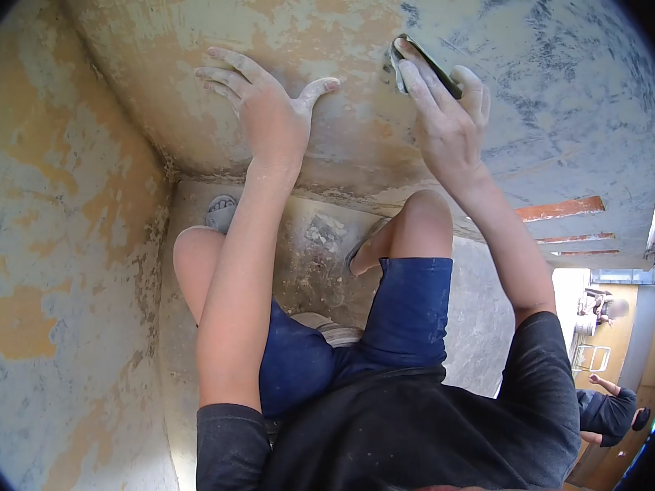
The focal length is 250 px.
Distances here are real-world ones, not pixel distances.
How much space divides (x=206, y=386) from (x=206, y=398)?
1.6 cm

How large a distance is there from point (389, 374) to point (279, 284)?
54.9cm

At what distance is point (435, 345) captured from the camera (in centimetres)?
41.7

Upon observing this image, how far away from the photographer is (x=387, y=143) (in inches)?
16.15

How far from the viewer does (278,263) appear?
85.8 centimetres

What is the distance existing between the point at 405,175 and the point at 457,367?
118.5 cm

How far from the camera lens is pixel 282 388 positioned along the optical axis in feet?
1.083

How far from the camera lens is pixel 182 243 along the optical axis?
0.291m

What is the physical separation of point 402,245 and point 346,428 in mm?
330

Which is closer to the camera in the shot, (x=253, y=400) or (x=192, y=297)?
(x=253, y=400)

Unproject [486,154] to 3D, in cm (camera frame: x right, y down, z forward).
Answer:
(28.4, -16.0, 36.2)

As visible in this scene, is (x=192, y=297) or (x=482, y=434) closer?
(x=482, y=434)

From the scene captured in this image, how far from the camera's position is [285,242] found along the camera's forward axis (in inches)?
34.08

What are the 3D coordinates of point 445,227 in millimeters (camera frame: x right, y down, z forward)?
(219, -33, 433)

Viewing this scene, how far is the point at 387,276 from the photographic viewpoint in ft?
1.608

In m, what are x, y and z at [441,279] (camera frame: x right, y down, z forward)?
(0.208, 0.061, 0.423)

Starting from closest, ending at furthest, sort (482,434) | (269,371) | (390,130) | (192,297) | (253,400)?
(482,434), (253,400), (192,297), (269,371), (390,130)

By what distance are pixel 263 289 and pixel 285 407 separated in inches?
8.53

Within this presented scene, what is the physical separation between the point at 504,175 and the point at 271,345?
534mm

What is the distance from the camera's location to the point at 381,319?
1.532 ft

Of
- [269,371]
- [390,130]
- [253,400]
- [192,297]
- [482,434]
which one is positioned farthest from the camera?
[390,130]

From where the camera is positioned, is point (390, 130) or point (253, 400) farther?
point (390, 130)

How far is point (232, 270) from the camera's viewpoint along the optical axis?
0.803ft
